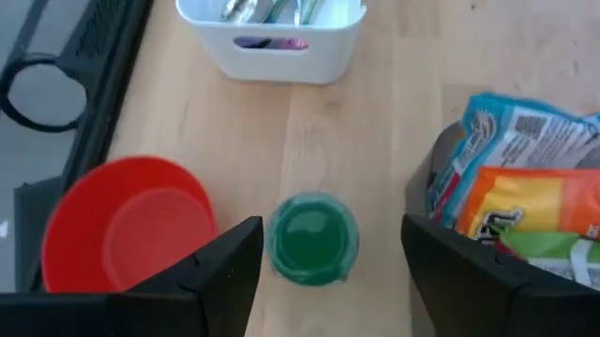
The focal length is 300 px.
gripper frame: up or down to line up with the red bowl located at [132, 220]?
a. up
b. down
b
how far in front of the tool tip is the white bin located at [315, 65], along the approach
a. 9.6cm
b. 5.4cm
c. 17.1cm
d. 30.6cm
c
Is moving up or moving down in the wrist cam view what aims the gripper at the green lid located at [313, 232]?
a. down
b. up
a
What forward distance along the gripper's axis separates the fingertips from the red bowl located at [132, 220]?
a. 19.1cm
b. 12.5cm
b
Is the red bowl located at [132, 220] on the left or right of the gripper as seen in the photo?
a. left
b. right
a
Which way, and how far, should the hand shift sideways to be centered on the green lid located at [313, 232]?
left: 0.5cm
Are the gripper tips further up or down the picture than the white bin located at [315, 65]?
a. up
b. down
b
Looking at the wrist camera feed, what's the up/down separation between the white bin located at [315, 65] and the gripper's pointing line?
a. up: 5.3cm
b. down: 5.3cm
a
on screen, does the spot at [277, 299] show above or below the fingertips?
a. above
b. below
b
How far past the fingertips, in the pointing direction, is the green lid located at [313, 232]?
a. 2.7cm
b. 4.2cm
a
